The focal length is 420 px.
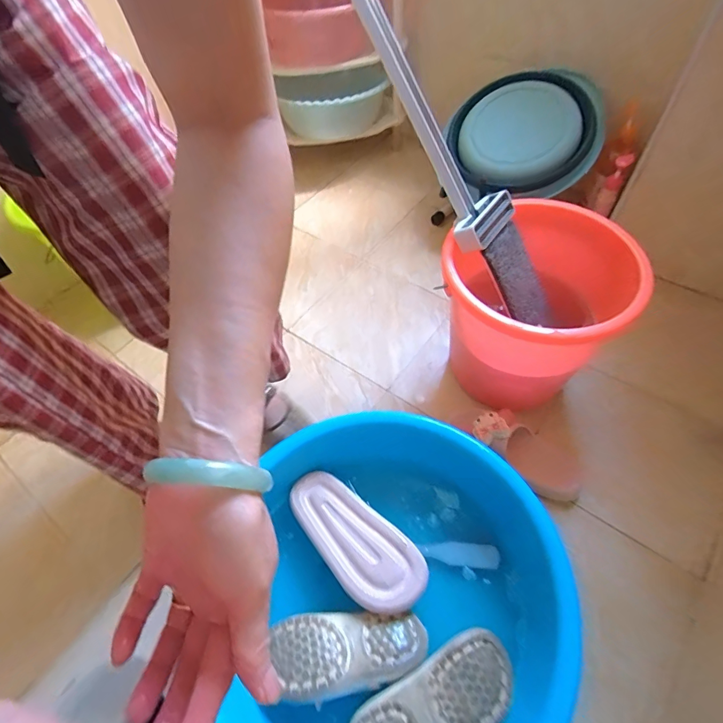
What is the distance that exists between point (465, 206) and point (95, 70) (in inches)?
20.40

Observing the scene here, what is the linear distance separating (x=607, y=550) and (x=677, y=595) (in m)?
0.109

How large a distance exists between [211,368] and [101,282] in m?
0.369

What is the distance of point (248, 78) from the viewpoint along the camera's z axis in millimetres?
236

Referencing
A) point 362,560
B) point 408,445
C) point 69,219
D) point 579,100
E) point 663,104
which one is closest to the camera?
point 69,219

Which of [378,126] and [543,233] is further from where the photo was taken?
[378,126]

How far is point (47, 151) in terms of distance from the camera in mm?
389

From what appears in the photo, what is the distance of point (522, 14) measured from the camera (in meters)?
1.078

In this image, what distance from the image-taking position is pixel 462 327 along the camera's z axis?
0.728m

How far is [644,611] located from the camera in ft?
2.198

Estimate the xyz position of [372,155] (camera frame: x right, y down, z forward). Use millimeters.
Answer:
(37, -700, 1427)

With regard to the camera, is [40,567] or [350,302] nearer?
[40,567]

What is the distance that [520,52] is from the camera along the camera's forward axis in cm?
109.5

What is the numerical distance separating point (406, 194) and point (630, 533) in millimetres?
1052

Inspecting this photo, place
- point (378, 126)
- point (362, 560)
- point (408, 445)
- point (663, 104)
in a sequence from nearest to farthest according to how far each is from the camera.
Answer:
point (362, 560)
point (408, 445)
point (663, 104)
point (378, 126)

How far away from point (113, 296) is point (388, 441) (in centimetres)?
45.4

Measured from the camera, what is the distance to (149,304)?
51.6 centimetres

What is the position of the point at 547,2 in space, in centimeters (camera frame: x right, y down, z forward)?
(45.0, -86.9, 101.8)

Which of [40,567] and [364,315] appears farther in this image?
[364,315]

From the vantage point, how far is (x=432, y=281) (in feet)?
3.691

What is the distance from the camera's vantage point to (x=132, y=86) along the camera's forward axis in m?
0.413

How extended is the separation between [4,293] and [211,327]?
42.0 cm

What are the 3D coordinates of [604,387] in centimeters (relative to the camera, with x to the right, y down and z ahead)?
(52.0, 5.7, 90.1)
